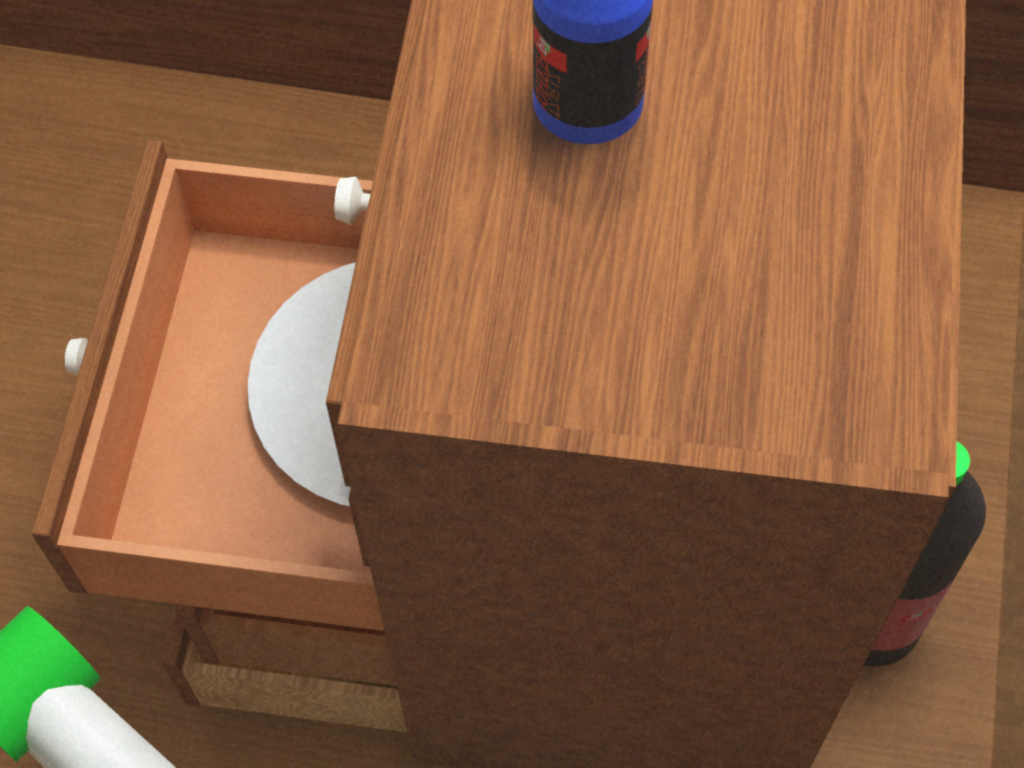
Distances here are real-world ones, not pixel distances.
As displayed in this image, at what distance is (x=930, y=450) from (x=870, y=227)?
0.434 ft

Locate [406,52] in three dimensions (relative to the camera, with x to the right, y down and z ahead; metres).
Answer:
(-0.061, -0.191, 0.989)

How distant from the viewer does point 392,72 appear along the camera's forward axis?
5.506 feet

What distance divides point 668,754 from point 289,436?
36.8 cm

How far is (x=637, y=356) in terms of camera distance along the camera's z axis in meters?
0.877

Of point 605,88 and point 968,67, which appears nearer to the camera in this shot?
point 605,88

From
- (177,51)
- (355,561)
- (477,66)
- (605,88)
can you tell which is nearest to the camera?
(605,88)

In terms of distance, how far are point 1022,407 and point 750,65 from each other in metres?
1.403

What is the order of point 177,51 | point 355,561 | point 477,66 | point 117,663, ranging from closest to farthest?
point 477,66 < point 355,561 < point 117,663 < point 177,51

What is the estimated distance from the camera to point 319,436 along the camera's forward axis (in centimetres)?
125.1

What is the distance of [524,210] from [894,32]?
24.1cm

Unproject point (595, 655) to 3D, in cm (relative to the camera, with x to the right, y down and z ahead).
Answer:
(5.4, 17.5, 111.1)

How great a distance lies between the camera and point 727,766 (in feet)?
4.230

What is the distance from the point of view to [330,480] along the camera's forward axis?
4.022 feet

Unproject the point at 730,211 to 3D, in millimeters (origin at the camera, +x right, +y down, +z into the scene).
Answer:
(117, -92, 917)

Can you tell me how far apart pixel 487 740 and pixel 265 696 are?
0.187 meters

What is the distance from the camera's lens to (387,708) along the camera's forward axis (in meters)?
1.352

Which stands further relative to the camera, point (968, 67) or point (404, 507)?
point (968, 67)

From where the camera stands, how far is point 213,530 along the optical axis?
122.4 cm

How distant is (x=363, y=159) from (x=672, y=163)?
0.795 m

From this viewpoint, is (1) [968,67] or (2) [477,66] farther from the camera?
(1) [968,67]

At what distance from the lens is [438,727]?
1.305 meters

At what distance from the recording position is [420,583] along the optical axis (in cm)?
104.1
